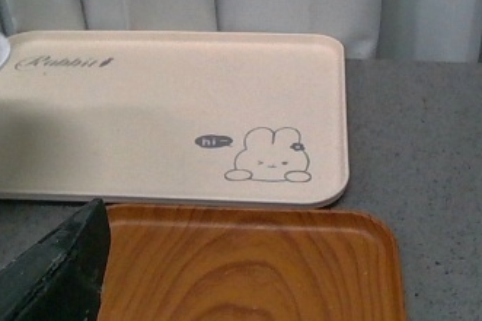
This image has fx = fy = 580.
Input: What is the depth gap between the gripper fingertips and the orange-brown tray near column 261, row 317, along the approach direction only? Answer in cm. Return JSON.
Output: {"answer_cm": 15.7}
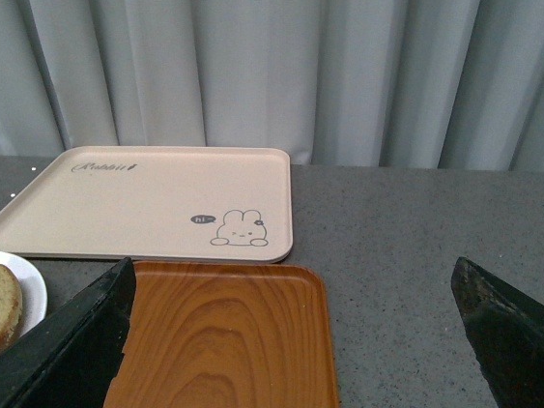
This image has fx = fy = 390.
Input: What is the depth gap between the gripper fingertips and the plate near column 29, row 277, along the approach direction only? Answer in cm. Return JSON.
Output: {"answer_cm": 20.1}
